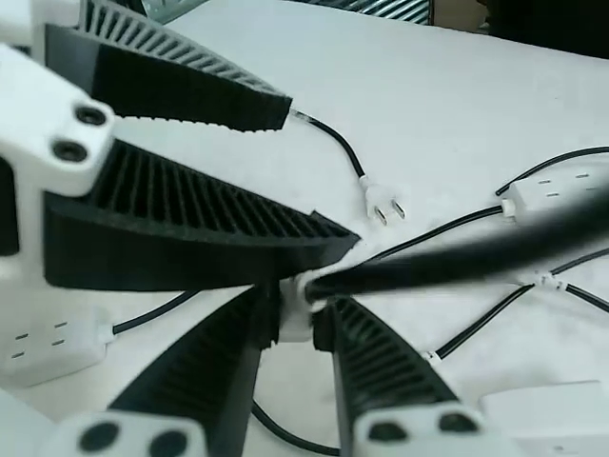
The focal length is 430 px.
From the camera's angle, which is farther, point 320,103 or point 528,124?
point 320,103

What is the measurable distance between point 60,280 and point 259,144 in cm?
31.5

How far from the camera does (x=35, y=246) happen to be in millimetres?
78

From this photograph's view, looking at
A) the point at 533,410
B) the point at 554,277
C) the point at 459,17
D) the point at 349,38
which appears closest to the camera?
the point at 533,410

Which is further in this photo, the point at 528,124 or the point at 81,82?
the point at 528,124

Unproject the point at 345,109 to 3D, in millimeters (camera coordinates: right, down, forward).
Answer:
(31, -112, 404)

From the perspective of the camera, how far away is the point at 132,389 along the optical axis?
83 millimetres

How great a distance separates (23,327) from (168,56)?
0.731 feet

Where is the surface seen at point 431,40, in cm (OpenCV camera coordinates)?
(13.4, -21.3, 48.9)

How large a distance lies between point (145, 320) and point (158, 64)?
0.613 ft

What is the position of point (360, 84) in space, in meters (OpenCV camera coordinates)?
(0.048, -0.147, 0.437)

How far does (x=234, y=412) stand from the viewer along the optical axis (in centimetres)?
9.2

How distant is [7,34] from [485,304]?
23.3 cm

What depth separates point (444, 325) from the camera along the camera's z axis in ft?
0.759

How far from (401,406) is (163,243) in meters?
0.054

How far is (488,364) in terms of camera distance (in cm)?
21.4

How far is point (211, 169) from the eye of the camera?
14.36 inches

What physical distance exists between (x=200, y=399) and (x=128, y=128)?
0.412 metres

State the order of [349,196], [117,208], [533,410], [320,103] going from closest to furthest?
[117,208], [533,410], [349,196], [320,103]

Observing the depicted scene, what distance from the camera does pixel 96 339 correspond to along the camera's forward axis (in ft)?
0.802

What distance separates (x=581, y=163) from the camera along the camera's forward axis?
308mm

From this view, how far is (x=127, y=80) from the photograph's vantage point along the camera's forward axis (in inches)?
4.32
